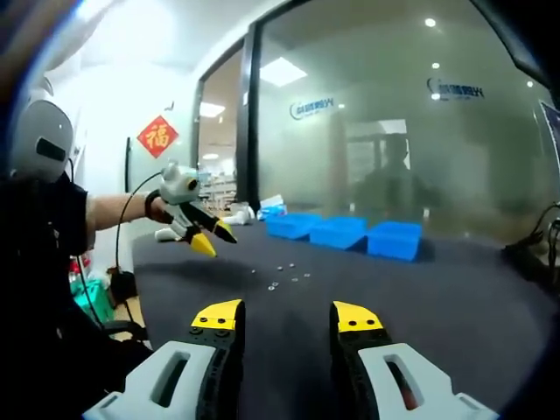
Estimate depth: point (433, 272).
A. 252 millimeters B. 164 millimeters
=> A. 252 millimeters
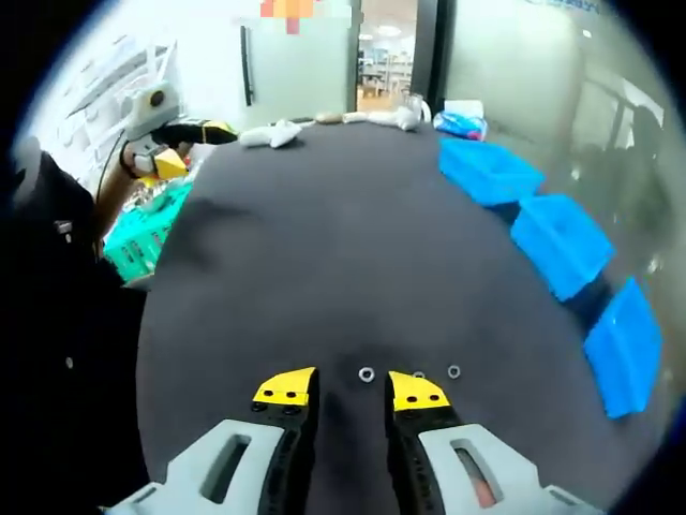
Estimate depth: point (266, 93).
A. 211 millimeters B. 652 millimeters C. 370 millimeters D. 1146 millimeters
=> D. 1146 millimeters
